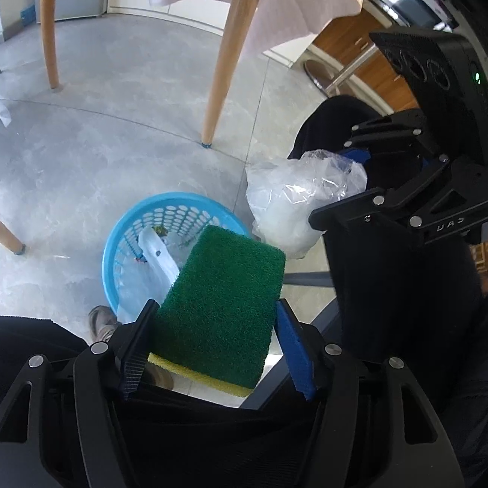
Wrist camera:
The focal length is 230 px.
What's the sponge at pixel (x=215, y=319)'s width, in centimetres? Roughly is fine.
5 cm.
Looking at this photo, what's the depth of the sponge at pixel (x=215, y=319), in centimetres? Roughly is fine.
11 cm.
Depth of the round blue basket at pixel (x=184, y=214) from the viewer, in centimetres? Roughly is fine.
47 cm.
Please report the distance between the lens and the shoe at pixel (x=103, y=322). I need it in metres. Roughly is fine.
0.48 m.
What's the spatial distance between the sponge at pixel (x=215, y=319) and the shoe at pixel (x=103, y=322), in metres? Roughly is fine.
0.49 m.
